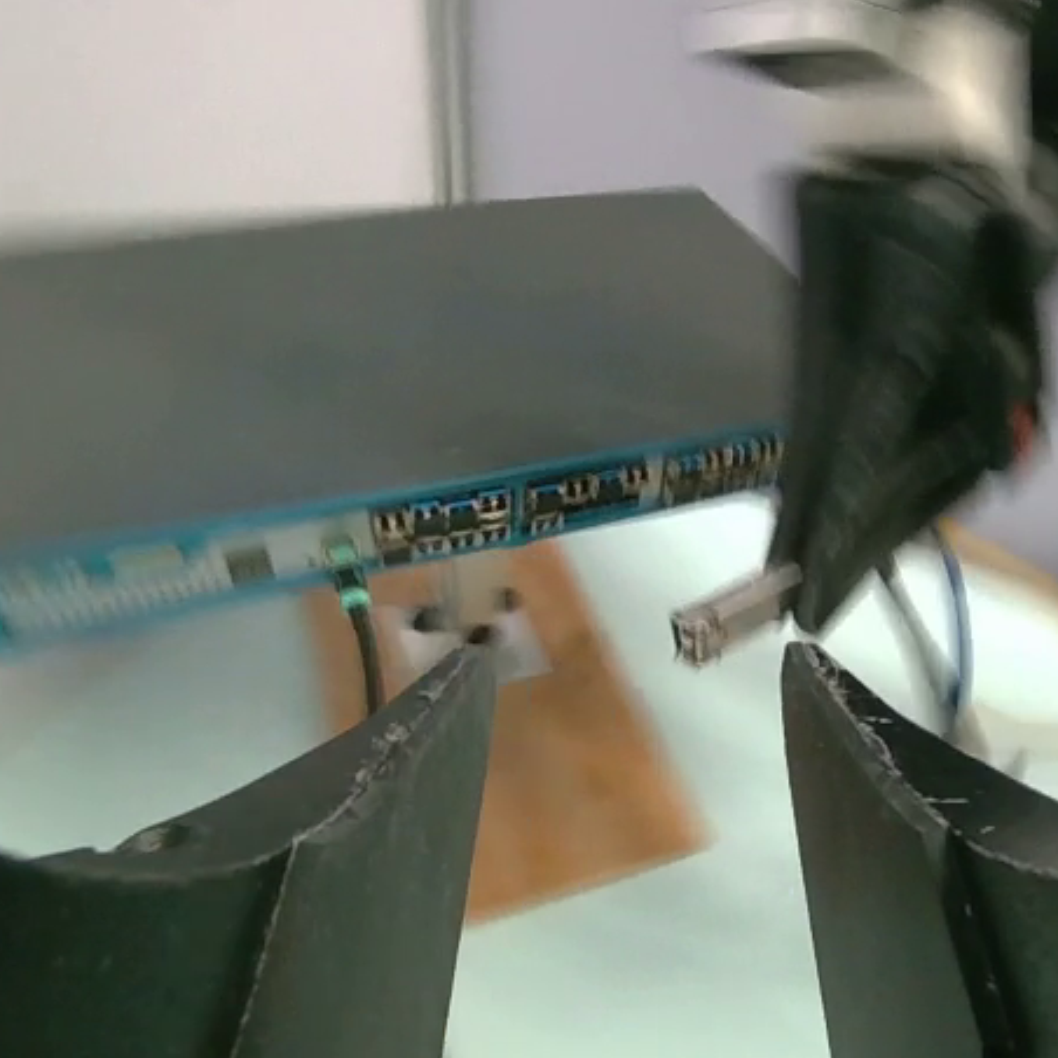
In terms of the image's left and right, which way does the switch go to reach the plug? right
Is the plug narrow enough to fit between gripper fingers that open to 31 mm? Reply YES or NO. YES.
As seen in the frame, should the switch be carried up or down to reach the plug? down
